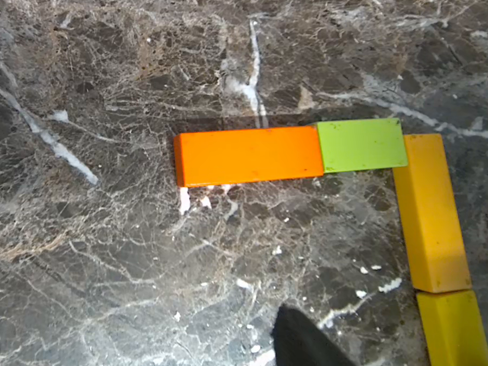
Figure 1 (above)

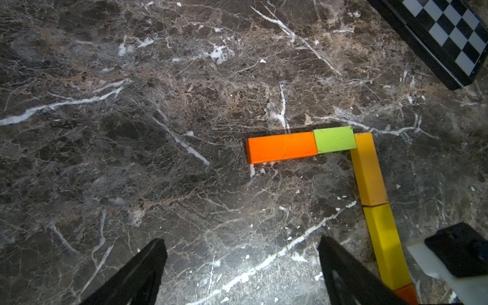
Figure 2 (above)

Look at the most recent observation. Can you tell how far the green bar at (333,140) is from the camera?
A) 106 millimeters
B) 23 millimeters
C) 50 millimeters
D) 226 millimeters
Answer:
D) 226 millimeters
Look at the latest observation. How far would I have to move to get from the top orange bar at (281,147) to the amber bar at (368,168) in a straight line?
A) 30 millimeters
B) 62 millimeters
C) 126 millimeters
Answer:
C) 126 millimeters
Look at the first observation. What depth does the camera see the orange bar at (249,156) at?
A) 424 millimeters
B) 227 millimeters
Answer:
B) 227 millimeters
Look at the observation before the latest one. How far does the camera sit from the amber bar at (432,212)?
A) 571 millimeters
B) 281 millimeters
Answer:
B) 281 millimeters
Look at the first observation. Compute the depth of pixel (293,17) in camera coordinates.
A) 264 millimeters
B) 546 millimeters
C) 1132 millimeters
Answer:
A) 264 millimeters
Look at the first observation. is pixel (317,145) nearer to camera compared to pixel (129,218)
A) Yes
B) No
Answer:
B) No
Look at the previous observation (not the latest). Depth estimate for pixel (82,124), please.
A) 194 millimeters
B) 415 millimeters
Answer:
A) 194 millimeters
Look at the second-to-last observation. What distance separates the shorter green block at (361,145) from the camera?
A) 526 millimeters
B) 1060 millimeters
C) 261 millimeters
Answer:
C) 261 millimeters
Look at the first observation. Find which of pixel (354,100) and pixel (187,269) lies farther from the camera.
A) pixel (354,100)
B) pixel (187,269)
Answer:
A) pixel (354,100)
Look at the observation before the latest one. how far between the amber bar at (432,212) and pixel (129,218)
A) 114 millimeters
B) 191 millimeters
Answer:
B) 191 millimeters
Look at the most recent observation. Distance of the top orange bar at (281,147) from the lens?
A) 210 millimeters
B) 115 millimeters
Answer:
A) 210 millimeters
